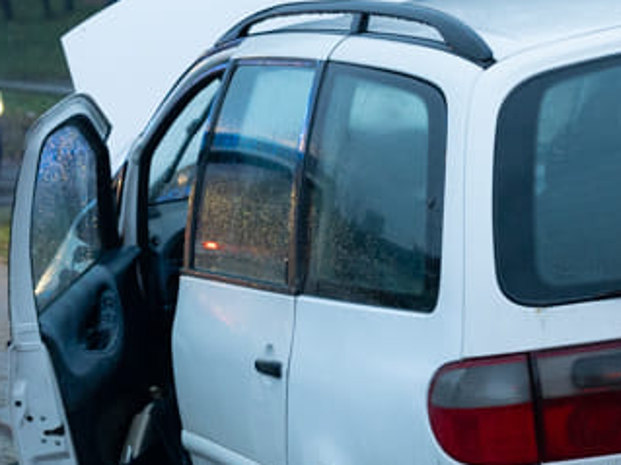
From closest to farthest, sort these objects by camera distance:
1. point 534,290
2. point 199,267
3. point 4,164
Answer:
point 534,290 → point 199,267 → point 4,164

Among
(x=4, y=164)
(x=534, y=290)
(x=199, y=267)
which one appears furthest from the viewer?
(x=4, y=164)

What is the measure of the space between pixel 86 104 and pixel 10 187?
113 feet

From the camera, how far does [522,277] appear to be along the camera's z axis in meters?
9.25

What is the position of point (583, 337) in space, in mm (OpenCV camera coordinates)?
(581, 224, 9165)

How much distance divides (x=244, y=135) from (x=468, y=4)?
881 mm

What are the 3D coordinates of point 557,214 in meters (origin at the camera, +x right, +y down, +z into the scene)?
(0.54, -0.04, 9.40)

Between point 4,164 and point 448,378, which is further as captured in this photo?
point 4,164

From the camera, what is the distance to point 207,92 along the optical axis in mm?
14525

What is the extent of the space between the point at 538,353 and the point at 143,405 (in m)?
3.80

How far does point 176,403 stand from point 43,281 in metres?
0.73

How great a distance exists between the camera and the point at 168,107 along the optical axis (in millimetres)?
13314

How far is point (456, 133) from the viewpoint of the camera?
963cm

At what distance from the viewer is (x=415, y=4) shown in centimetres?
1102

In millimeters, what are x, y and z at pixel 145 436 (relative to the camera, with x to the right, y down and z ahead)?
(-490, 605, 12752)

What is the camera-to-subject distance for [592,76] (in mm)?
9720

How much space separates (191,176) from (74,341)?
66cm

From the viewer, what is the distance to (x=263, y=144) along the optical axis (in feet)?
37.7

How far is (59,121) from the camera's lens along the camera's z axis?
12907 millimetres

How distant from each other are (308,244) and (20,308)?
7.01 feet

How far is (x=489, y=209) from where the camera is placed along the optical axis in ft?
30.8

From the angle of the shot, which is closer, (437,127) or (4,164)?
(437,127)
